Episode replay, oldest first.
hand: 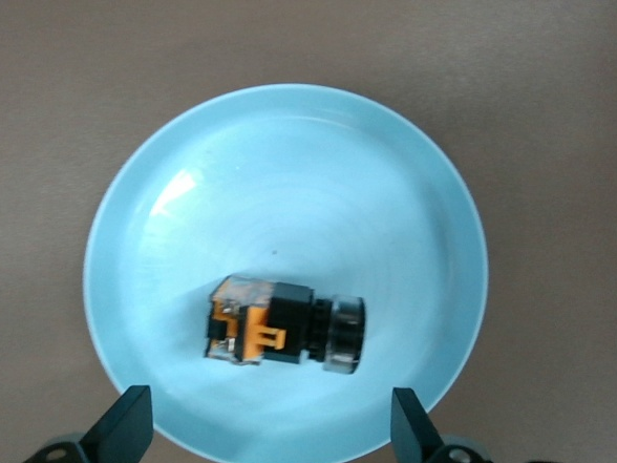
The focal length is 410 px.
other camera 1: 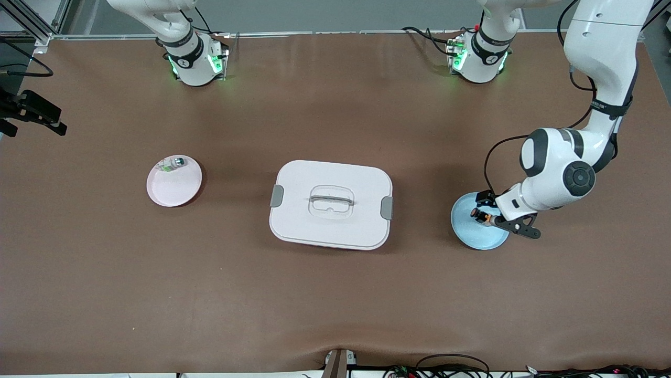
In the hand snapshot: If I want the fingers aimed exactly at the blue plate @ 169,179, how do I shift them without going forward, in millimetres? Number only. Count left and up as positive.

+46, +95

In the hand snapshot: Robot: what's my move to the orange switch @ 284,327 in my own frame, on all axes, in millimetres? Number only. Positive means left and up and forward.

-5, +32, +11

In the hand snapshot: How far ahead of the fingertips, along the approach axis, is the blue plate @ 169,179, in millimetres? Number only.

25

